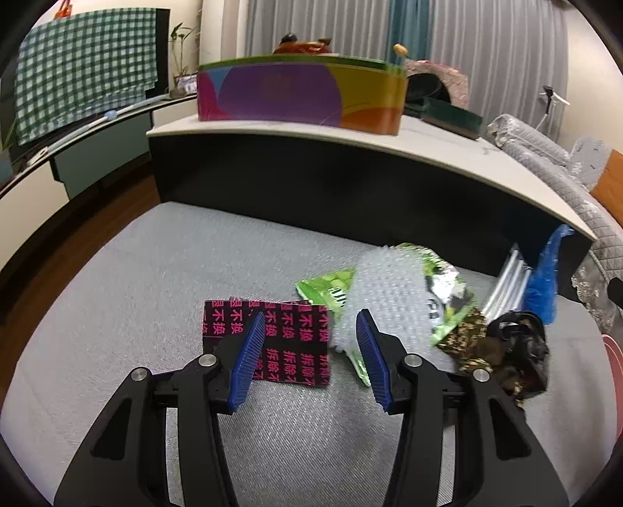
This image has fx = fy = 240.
Where along the depth axis is the bubble-wrap roll near x=385, y=296, counting from the camera, in inches? Number only.
Answer:
5.9
Who's farther from the camera here, the point at x=193, y=114 or the green wrapper near x=327, y=286?
Answer:
point at x=193, y=114
Is it the point at x=194, y=241 or the grey mat near x=155, y=281 that's closer to the camera?
Answer:
grey mat near x=155, y=281
Estimate how far from the lens the colourful box near x=300, y=97 is. Answer in inches. Number only.
Answer:
7.8
How far do you reckon the grey mat near x=155, y=281 is from the bubble-wrap roll near x=385, y=296, in inches? Number only.
Answer:
7.4
Could you estimate how far the point at x=424, y=158 is from the camera, in inches? Number only.
Answer:
6.7
Next, the distance between the green wrapper near x=327, y=286 and the point at x=424, y=158. Answer in inches. Number only.
Answer:
5.2
